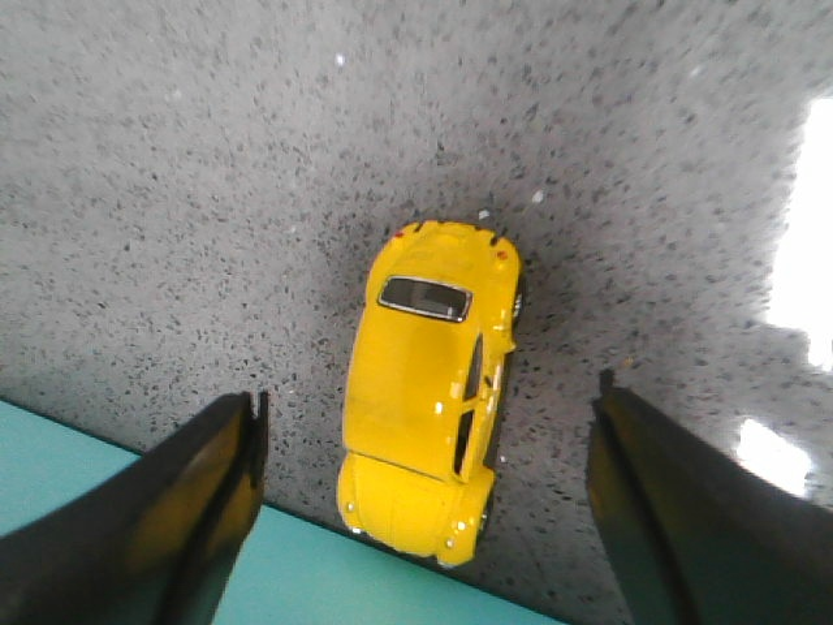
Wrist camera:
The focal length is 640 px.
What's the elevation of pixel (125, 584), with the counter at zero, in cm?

14.7 cm

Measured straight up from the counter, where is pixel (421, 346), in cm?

4.1 cm

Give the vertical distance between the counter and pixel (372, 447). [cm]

4.3 cm

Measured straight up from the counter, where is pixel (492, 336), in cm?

2.8 cm

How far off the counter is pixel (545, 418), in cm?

0.0 cm

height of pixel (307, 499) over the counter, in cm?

0.0 cm

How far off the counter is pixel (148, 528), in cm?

14.3 cm

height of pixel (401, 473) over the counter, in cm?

4.1 cm

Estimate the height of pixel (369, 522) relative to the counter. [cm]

3.8 cm

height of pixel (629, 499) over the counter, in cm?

9.9 cm

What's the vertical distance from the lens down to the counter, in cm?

19.8 cm

